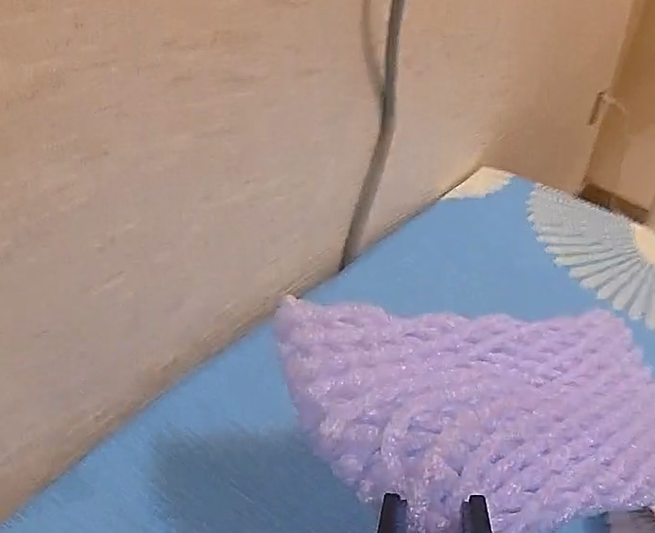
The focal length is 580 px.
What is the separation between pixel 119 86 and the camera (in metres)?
0.182

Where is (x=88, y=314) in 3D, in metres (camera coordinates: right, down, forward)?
(-0.092, 0.015, 0.210)

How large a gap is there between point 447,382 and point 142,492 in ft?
0.433

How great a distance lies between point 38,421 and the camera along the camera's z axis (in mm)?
201

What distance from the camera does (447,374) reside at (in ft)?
0.526

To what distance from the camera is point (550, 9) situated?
1.822ft

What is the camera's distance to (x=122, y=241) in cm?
21.3

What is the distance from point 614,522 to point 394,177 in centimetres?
26.7

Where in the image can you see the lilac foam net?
(483, 402)

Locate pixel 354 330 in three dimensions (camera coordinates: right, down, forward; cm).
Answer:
(0.7, 1.8, 16.2)

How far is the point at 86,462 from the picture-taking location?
21.8 centimetres

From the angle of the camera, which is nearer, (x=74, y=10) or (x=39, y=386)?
(x=74, y=10)

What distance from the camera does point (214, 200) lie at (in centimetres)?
25.3

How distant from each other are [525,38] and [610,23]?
0.564 metres

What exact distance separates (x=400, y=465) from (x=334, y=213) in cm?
23.5

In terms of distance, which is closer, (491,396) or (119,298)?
(491,396)

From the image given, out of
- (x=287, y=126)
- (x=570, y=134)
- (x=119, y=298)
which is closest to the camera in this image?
(x=119, y=298)

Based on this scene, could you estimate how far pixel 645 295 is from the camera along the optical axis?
16.29 inches
